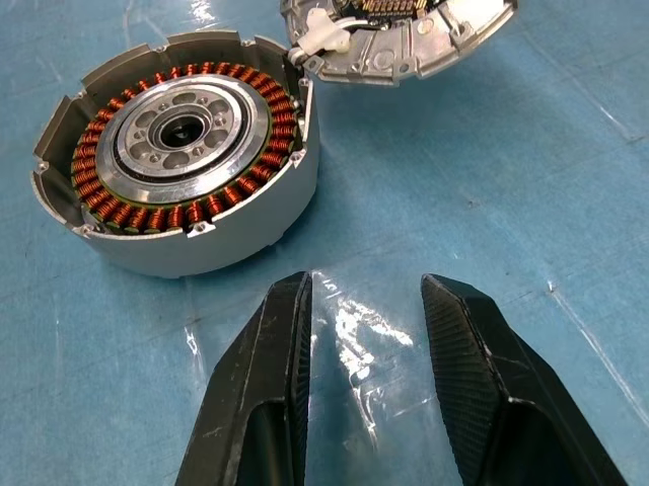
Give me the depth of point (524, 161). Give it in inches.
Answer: Depth: 5.7 in.
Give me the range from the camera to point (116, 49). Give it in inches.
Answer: It's 8.1 in away.
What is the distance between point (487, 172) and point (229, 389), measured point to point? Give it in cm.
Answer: Somewhere around 12.1 cm.
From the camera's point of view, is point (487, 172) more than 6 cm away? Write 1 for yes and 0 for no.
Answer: 1
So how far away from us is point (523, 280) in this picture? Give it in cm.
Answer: It's 12.4 cm away.
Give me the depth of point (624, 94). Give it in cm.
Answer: 15.8 cm, roughly.
